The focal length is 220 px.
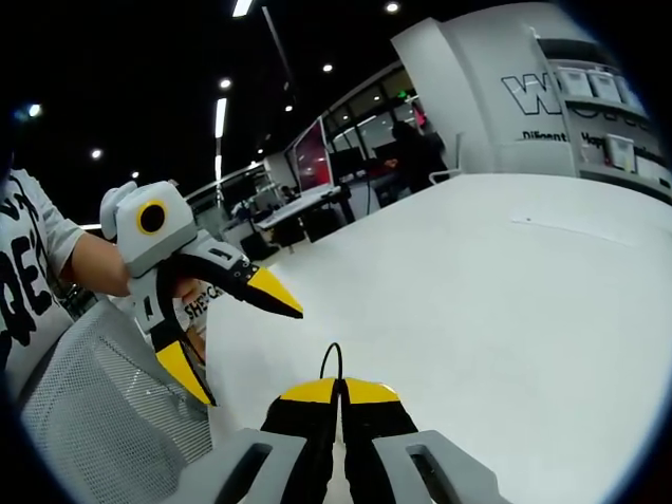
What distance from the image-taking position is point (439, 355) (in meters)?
0.165

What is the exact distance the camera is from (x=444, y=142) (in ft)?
6.275

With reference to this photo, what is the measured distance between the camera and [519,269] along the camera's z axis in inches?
8.44

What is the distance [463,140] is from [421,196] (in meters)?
1.630

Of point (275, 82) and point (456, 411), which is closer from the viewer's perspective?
point (456, 411)

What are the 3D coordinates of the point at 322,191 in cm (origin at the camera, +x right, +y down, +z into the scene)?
(-4.3, -19.3, 70.0)

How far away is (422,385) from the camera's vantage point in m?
0.145

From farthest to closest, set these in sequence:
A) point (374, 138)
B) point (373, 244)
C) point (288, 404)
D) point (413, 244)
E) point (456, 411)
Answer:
point (374, 138) > point (373, 244) > point (413, 244) > point (456, 411) > point (288, 404)

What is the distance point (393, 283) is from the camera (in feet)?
0.982

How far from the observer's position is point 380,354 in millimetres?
192

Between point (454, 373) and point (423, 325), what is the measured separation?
0.068 meters

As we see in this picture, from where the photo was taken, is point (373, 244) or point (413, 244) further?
point (373, 244)

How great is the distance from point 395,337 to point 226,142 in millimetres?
4203

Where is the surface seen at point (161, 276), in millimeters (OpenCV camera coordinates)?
(-149, 18, 147)

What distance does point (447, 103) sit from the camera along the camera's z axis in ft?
5.415

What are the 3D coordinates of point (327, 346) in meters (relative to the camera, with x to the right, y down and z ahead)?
(-0.010, 0.102, 0.229)

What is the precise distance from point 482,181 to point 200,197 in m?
4.956

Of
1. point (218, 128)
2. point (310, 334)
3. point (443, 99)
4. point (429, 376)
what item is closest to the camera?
point (429, 376)

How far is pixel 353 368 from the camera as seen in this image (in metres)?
0.188

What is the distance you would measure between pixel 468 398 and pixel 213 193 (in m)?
5.081

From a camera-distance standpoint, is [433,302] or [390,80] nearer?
[433,302]

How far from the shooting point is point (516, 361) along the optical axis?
12.0 centimetres

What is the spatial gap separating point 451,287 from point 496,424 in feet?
0.572
